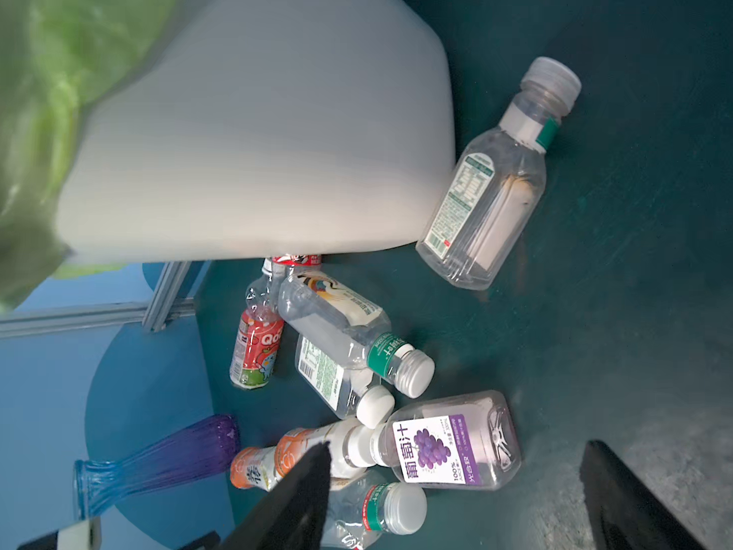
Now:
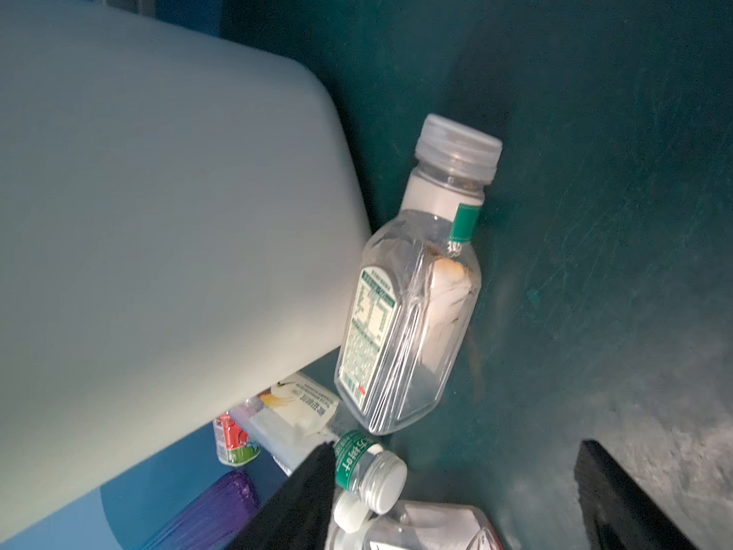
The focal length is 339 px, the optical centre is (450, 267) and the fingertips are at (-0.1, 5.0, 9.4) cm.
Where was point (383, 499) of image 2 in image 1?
[415, 384]
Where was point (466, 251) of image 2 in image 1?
[540, 163]
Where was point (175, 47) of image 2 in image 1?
out of view
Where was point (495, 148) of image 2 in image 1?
[578, 86]
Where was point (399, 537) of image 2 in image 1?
[424, 414]
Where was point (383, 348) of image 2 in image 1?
[474, 209]
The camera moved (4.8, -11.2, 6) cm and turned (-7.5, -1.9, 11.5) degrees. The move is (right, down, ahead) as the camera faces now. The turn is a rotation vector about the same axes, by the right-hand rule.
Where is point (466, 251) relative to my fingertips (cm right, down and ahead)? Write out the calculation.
Same point in image 1: (540, 163)
Lens distortion: small
Corrected for the turn = (540, 163) rotated by (7.5, 1.9, -11.5) degrees = (529, 93)
Shift in y = 93 - 251 = -158 px
Pixels from centre = 93 - 267 = -174 px
Depth = (focal length * move down - pixels from centre * move ahead) / shift = (339 * (-11.2) - (-174) * 6) / (-158) = (-3796.8 - (-1044)) / (-158) = -2752.8 / (-158) = 17.4 cm
Right of the camera = (x - centre x) * depth / focal length = (466 - 450) * 17.4 / 339 = 0.8 cm
Down from the camera = (y - centre y) * depth / focal length = (251 - 267) * 17.4 / 339 = -0.8 cm
Offset = (right, down, depth) - fingertips = (0.8, -0.8, 17.4) - (-0.1, 5.0, 9.4) = (0.9, -5.8, 8.0) cm
Would closing now pinch that exact spot? no
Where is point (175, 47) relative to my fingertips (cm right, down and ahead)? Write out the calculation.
Same point in image 1: out of view, so can't triangulate
Depth ~ 16.0 cm
Right of the camera ~ -13.1 cm
Down from the camera ~ -9.7 cm
Offset = (right, down, depth) - fingertips = (-13.1, -9.7, 16.0) - (-0.1, 5.0, 9.4) = (-13.0, -14.7, 6.6) cm
Would closing now pinch that exact spot? no
